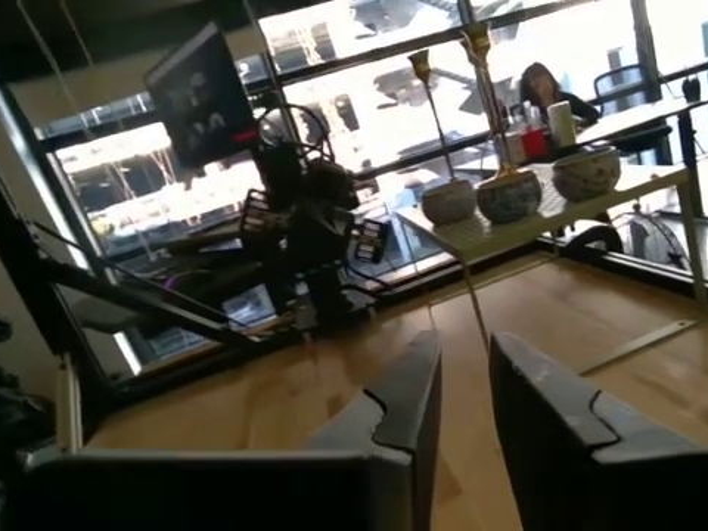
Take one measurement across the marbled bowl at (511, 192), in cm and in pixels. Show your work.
Actual size: about 5.7 cm
Edge pixels: (480, 206), (540, 190)
Size in pixels = sqrt((540 - 480)^2 + (206 - 190)^2) = 62 px
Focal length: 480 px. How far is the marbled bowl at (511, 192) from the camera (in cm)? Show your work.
Distance from the camera = focal length * actual size / size in pixels = 480 * 5.7 / 62 = 44.1 cm
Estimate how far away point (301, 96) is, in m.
3.765
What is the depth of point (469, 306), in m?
0.687
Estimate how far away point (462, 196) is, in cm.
50.4
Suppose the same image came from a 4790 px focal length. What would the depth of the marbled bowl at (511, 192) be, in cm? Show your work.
Distance from the camera = focal length * actual size / size in pixels = 4790 * 5.7 / 62 = 440.4 cm
